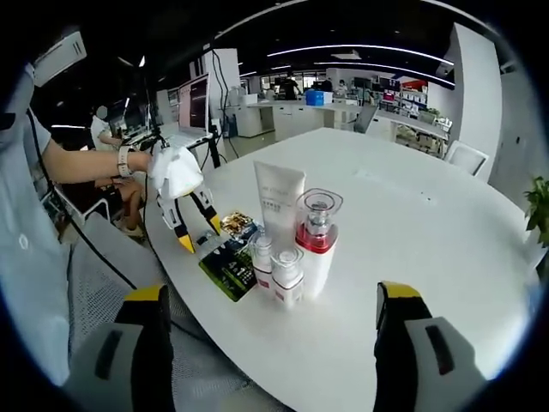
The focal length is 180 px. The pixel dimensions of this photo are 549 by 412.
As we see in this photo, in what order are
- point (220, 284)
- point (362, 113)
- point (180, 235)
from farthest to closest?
point (362, 113) > point (180, 235) > point (220, 284)

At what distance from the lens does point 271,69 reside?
4.543m

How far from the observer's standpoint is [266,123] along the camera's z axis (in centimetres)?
365.0

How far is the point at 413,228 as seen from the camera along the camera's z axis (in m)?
0.316

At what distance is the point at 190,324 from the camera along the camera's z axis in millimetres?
213

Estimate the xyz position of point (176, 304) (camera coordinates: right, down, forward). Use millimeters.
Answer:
(-162, 166, 240)

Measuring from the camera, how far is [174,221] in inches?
11.34

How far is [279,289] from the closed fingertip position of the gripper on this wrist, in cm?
7.1

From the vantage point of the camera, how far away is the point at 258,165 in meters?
0.184

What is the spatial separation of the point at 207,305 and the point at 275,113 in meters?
3.199

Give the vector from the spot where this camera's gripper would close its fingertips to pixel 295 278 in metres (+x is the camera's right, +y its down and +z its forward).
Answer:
(0.012, 0.019, 0.047)

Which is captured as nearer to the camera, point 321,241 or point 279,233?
point 321,241

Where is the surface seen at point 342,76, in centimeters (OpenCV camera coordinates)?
(217.7, -401.6, 426.1)

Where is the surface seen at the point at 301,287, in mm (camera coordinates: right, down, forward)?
(34, 97, 196)

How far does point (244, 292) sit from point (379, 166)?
0.608 metres

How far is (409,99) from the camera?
9.738 ft

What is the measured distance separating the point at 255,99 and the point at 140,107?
2.760 m

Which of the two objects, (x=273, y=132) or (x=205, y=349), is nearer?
(x=205, y=349)

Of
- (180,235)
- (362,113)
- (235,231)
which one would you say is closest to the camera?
(180,235)

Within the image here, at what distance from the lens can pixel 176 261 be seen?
311mm

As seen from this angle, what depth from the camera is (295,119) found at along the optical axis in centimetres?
268.6

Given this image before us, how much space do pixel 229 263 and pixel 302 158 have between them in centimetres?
49.8

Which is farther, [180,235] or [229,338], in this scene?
[180,235]

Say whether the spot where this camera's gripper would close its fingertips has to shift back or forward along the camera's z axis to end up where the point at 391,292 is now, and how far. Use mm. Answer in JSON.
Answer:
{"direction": "back", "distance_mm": 50}

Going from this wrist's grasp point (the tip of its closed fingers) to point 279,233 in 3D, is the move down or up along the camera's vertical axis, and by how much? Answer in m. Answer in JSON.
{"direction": "up", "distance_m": 0.025}

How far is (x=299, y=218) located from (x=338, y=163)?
517 millimetres

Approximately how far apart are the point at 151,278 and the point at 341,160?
0.687 meters
